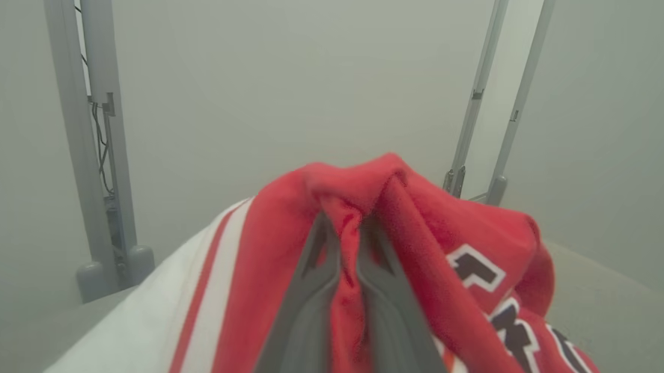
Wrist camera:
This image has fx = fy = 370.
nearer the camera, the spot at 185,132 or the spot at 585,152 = spot at 185,132
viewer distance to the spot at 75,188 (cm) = 55.0
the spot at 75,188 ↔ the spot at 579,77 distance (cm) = 112.6
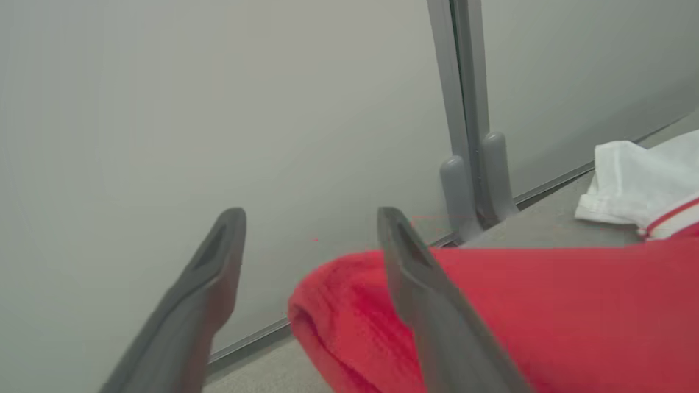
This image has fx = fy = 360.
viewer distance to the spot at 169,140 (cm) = 35.4
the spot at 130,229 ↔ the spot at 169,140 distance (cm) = 10.7
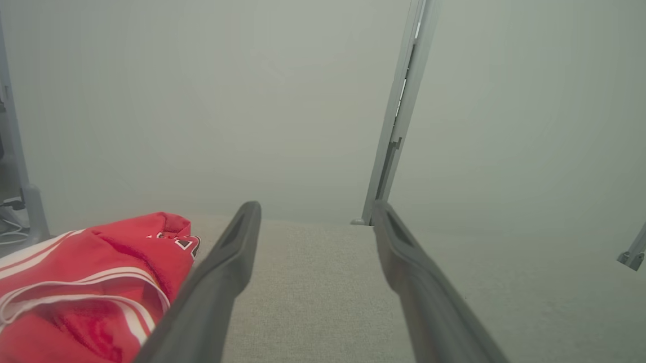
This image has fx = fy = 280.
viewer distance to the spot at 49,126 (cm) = 68.9
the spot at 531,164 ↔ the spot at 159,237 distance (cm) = 98.8
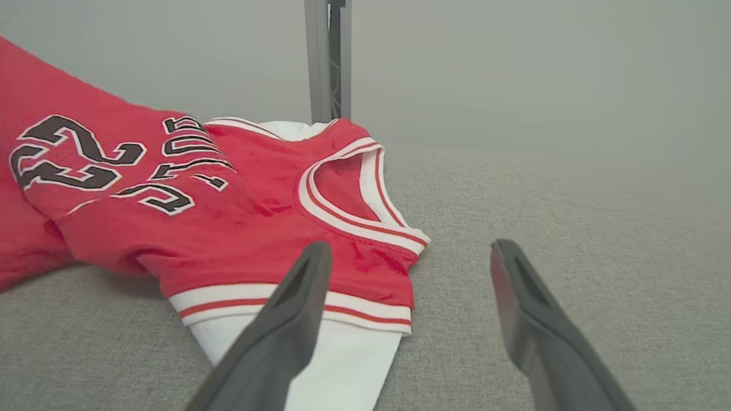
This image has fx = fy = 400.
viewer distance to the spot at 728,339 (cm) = 21.5
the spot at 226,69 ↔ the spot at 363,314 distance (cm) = 63.4
